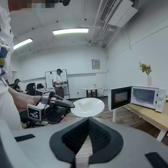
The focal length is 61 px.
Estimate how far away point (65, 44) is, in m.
2.59
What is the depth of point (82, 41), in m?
2.60
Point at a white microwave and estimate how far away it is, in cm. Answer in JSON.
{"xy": [144, 97], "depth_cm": 71.5}
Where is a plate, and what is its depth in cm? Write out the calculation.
Pixel: (87, 106)
Edges: (74, 107), (104, 107)
Span in the image = 104 - 74 = 30 px
Actual span ≈ 12.9 cm
Depth = focal length × actual span / span in the image = 61 × 12.9 / 30 = 26.2 cm
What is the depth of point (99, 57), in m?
3.11
